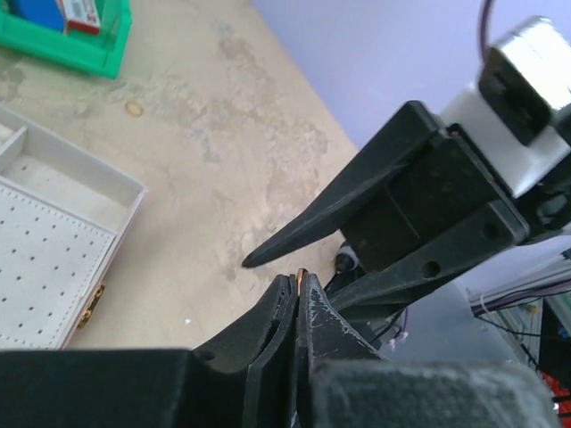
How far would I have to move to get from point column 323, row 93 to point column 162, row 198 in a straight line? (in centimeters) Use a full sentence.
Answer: Between point column 323, row 93 and point column 162, row 198, the distance is 47.7 cm.
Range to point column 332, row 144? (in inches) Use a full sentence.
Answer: The camera sees point column 332, row 144 at a depth of 29.5 in.
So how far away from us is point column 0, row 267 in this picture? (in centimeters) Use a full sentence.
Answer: The z-distance from the camera to point column 0, row 267 is 27.4 cm.
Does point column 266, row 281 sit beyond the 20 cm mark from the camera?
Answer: Yep.
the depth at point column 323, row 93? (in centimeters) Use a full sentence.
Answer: The range from the camera to point column 323, row 93 is 81.0 cm.
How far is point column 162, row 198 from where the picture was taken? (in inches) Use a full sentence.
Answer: The range from the camera to point column 162, row 198 is 18.2 in.
